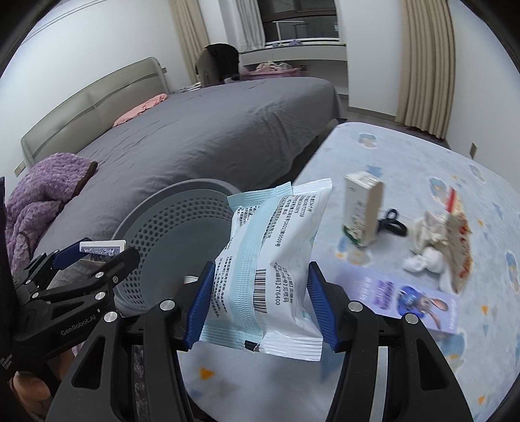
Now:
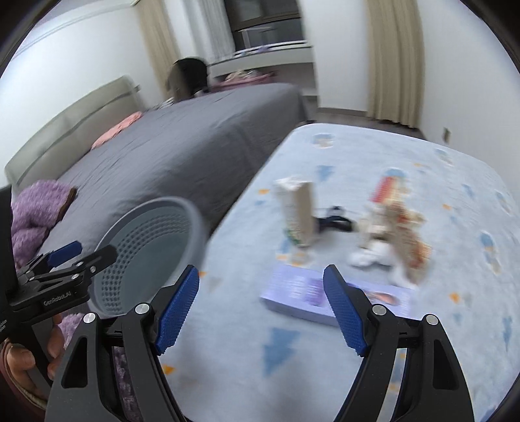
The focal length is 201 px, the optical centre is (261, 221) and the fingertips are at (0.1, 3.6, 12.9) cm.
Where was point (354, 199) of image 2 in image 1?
[403, 204]
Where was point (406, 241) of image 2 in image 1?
[463, 252]
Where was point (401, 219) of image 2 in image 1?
[462, 230]
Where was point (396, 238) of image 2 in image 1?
[449, 247]
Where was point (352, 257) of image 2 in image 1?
[408, 261]
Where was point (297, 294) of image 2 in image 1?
[366, 296]
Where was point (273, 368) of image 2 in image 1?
[329, 372]
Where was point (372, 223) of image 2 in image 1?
[431, 231]
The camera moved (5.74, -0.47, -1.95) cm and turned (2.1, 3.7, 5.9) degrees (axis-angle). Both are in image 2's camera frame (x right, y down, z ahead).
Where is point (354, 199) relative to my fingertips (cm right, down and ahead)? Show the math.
In image 1: (403, 204)
Lens distortion: too large to triangulate
Depth by eye ≈ 29.4 cm
Right of the camera ≈ 14.8 cm
Down from the camera ≈ -3.5 cm
Offset = (right, down, depth) - fingertips = (14.8, -3.5, 29.4) - (0.1, 3.6, 12.9) = (14.7, -7.1, 16.5) cm
Would closing now pinch that exact spot? no
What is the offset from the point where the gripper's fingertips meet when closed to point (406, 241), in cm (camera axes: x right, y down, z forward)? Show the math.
In image 1: (463, 252)
Lens distortion: too large to triangulate
Depth by eye ≈ 15.4 cm
Right of the camera ≈ 13.8 cm
Down from the camera ≈ 1.9 cm
Offset = (right, down, depth) - fingertips = (13.8, 1.9, 15.4) - (0.1, 3.6, 12.9) = (13.7, -1.7, 2.5) cm
Would closing now pinch that exact spot? no
